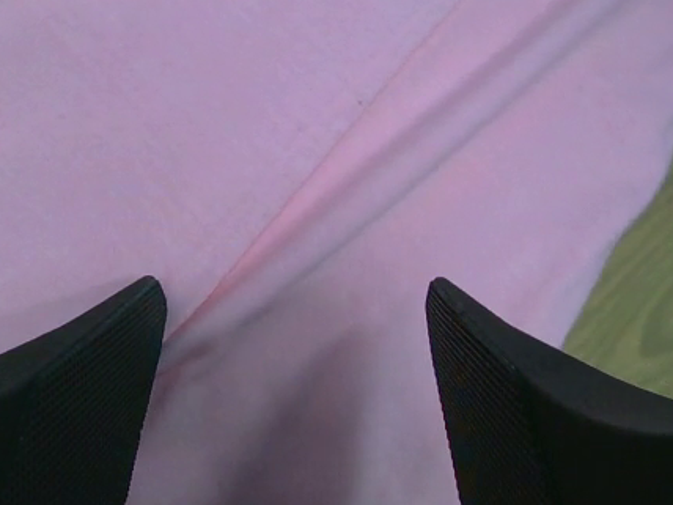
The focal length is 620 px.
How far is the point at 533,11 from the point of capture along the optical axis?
228 mm

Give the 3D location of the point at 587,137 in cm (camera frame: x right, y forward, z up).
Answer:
(9.2, 22.7, 4.2)

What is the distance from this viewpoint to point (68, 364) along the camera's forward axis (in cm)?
9.5

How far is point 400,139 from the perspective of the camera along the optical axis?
8.01 inches

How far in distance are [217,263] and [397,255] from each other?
5.7 centimetres

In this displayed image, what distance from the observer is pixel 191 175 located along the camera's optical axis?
6.87 inches

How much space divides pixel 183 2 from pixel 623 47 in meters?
0.17

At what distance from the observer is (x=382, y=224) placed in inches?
7.76

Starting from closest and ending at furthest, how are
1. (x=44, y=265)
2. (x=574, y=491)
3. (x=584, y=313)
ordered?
(x=574, y=491) < (x=44, y=265) < (x=584, y=313)

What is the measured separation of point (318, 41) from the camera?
20.0cm

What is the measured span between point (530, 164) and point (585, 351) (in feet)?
0.21

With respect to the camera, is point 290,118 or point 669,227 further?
point 669,227

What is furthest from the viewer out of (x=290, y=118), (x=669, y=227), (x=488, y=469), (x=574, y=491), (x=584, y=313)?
(x=669, y=227)

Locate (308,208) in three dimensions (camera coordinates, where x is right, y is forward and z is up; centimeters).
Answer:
(-0.9, 18.7, 1.4)

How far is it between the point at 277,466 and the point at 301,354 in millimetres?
31

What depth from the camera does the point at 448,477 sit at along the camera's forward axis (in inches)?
7.07

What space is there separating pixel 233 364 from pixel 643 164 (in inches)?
6.85

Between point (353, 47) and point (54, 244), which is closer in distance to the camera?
point (54, 244)

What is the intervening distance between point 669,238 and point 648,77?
6.7 cm

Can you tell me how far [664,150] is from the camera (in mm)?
247

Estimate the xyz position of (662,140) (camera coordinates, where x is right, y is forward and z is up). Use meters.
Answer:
(0.130, 0.247, 0.045)

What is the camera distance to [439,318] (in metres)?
0.14

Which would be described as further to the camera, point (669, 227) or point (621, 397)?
point (669, 227)
